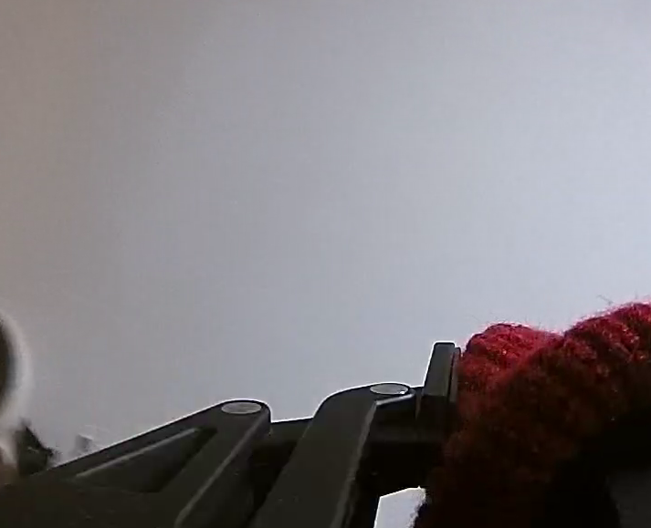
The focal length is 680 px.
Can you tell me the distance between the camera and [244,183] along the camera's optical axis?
111.2 cm

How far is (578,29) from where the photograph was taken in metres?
1.287

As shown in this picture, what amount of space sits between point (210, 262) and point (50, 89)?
15.90 inches

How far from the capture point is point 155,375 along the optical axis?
1.032 metres

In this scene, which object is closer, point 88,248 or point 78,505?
point 78,505

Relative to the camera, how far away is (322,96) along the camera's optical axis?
116.1 cm

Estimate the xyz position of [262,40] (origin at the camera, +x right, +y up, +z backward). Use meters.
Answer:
(-0.121, 0.388, -1.151)

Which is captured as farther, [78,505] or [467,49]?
[467,49]

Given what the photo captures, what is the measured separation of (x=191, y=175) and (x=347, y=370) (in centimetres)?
40.4

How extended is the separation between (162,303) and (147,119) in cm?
30.1

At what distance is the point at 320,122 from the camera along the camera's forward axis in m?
1.152

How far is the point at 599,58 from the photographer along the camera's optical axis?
1286mm

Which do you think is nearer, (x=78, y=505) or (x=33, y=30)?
(x=78, y=505)

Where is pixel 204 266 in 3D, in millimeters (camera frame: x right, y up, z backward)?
(-195, -6, -1076)

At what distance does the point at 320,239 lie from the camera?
44.27 inches

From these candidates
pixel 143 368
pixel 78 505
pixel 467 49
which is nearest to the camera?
pixel 78 505

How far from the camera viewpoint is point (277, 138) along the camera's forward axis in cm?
113.4

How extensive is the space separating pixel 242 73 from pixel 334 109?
0.174m

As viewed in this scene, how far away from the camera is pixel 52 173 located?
3.435 feet

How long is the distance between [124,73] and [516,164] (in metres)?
0.727

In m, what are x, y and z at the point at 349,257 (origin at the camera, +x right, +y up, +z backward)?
(0.039, 0.011, -1.129)

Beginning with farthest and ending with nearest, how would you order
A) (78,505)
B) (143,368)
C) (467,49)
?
(467,49)
(143,368)
(78,505)

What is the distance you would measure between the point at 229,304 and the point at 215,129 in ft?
0.951
